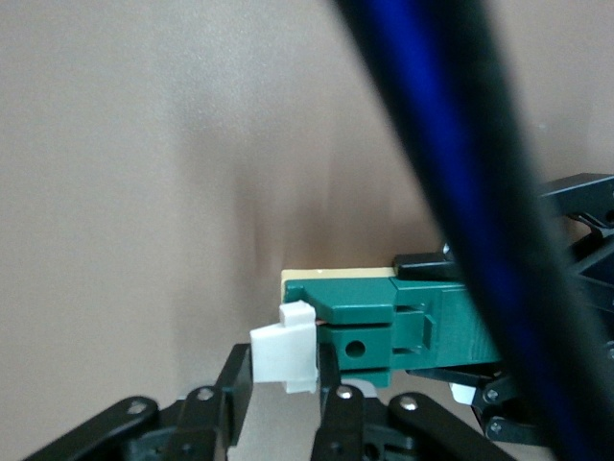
(1) How big is the gap between the gripper tips and the small white block located at column 284, row 350?
A) 0.6 inches
B) 1.1 inches
Solution: A) 0.6 inches
